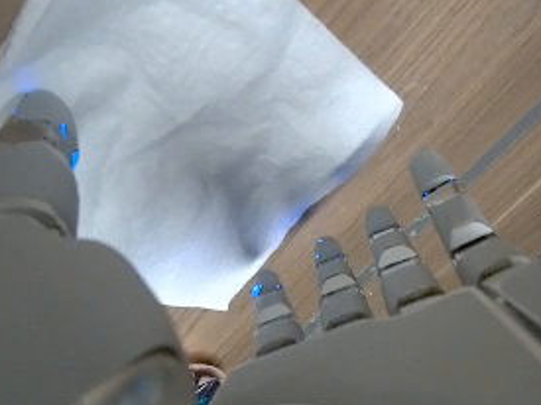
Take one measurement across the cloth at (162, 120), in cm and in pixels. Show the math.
Actual size ≈ 14.1 cm
Edges: (4, 42), (320, 199)
Size in the image = √((320 - 4)² + (199 - 42)²) = 353 px
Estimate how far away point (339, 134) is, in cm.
19.5
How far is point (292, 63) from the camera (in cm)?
16.2
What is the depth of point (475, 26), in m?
0.199
